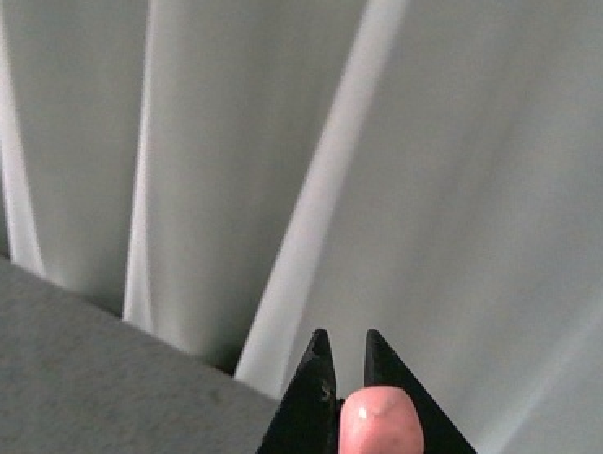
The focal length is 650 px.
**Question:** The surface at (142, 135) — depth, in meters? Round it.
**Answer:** 0.46 meters

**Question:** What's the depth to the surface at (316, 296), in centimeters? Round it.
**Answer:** 48 centimeters

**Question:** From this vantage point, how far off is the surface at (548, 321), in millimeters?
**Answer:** 441 millimeters

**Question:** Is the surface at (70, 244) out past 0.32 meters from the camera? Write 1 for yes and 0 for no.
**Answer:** 1

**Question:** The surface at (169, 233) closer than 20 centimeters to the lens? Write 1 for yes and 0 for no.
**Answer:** 0

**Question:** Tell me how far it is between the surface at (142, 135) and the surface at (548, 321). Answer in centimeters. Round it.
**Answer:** 31 centimeters

